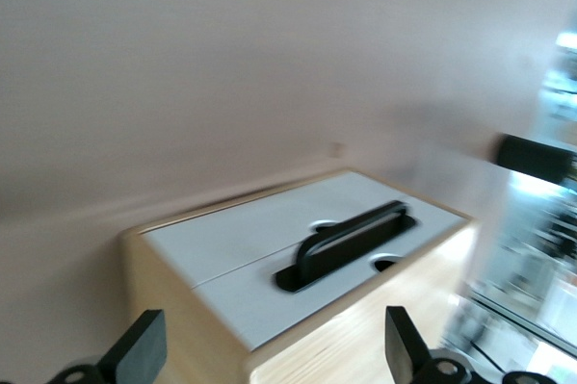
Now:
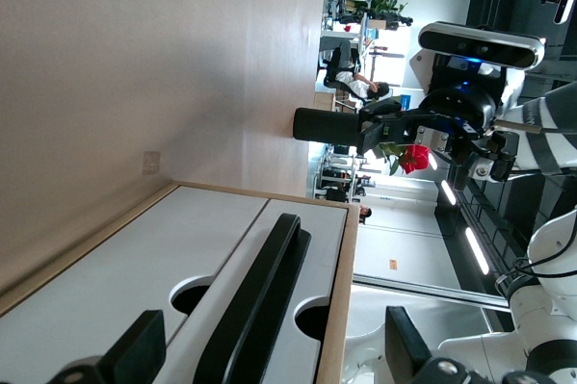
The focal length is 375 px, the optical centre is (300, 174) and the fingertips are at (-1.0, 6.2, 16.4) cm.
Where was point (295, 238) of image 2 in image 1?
[400, 219]
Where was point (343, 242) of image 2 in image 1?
[439, 236]
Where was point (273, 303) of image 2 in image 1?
[360, 246]
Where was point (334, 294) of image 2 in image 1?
[405, 258]
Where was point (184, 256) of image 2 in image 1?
[329, 209]
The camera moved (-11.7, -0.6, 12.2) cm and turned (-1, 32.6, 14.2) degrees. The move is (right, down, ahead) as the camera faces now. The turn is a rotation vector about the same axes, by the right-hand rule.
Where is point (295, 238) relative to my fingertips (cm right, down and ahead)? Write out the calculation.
In image 1: (400, 219)
Lens distortion: small
Without the rotation = (400, 219) rotated by (1, -32.6, -14.2) degrees = (190, 214)
Disparity in x = 190 - 295 = -105 px
Pixels from centre = 190 - 300 = -110 px
Depth = (focal length * move right - pixels from centre * move ahead) / disparity = (375 * (-11.7) - (-110) * 12.2) / (-105) = (-4387.5 - (-1342)) / (-105) = -3045.5 / (-105) = 29.0 cm
Right of the camera = (x - centre x) * depth / focal length = (295 - 300) * 29.0 / 375 = -0.4 cm
Down from the camera = (y - centre y) * depth / focal length = (238 - 174) * 29.0 / 375 = 4.9 cm
From the fingertips = (right, down, depth) - fingertips = (-0.4, 4.9, 29.0) - (-1.0, 6.2, 16.4) = (0.6, -1.3, 12.6) cm
Between the fingers? no
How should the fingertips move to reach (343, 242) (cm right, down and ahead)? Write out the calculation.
In image 1: (439, 236)
Lens distortion: small
Without the rotation = (439, 236) rotated by (1, -32.6, -14.2) degrees = (230, 218)
Disparity in x = 230 - 343 = -113 px
Pixels from centre = 230 - 300 = -70 px
Depth = (focal length * move right - pixels from centre * move ahead) / disparity = (375 * (-11.7) - (-70) * 12.2) / (-113) = (-4387.5 - (-854)) / (-113) = -3533.5 / (-113) = 31.3 cm
Right of the camera = (x - centre x) * depth / focal length = (343 - 300) * 31.3 / 375 = 3.6 cm
Down from the camera = (y - centre y) * depth / focal length = (242 - 174) * 31.3 / 375 = 5.7 cm
From the fingertips = (right, down, depth) - fingertips = (3.6, 5.7, 31.3) - (-1.0, 6.2, 16.4) = (4.6, -0.5, 14.9) cm
Between the fingers? no
